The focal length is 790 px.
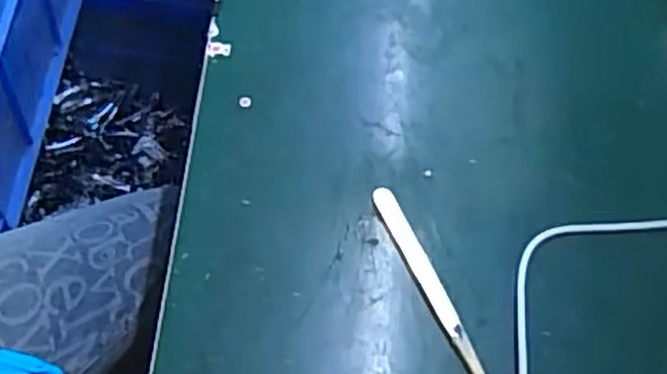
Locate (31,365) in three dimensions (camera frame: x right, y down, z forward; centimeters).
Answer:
(-11.1, 6.6, 28.0)

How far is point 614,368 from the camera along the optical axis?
0.392 meters

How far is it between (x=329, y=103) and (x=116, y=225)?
26.3cm

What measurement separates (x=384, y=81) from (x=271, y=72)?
0.067 meters

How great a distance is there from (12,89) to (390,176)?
1.683ft

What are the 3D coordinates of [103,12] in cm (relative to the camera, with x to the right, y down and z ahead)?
(-29.6, -22.4, 101.2)

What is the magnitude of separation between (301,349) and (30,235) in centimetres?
31.0

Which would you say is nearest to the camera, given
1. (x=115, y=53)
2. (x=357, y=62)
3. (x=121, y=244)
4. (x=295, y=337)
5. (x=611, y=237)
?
(x=295, y=337)

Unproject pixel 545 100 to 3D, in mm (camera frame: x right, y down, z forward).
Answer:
(123, -50, 474)

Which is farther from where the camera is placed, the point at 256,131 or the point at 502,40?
the point at 502,40

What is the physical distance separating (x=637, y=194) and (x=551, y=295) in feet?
0.261

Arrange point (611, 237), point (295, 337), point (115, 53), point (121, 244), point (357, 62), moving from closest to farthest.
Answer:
point (295, 337) → point (611, 237) → point (357, 62) → point (121, 244) → point (115, 53)

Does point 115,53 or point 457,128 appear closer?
point 457,128

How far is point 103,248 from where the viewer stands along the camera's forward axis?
0.619 metres

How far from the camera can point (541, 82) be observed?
0.480 metres

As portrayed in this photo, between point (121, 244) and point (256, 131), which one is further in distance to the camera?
point (121, 244)

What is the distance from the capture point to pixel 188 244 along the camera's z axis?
0.407 metres

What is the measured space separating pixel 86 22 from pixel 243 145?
66.9cm

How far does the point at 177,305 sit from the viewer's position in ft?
1.280

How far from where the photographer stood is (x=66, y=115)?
3.528 ft

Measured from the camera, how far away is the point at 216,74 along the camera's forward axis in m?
0.466

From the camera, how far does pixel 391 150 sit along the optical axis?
1.467ft

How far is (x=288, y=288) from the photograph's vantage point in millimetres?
399
